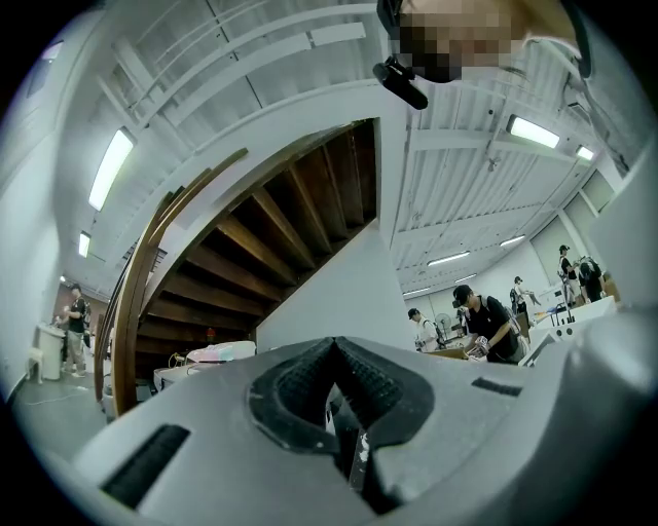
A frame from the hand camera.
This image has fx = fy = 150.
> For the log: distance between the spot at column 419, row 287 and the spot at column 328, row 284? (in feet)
roughly 13.5 feet
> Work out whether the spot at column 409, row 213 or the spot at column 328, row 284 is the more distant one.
the spot at column 409, row 213
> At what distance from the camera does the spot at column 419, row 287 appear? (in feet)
roughly 15.1 feet
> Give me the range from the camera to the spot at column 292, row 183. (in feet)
roughly 3.1 feet
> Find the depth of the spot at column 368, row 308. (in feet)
roughly 5.3 feet
